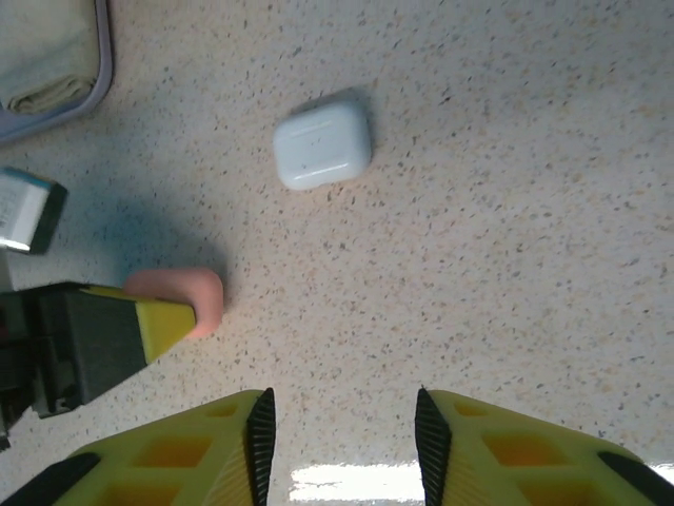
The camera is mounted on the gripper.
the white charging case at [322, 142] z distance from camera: 0.23 m
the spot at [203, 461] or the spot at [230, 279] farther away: the spot at [230, 279]
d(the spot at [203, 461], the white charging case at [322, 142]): 0.20 m
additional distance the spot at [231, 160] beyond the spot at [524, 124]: 0.07 m
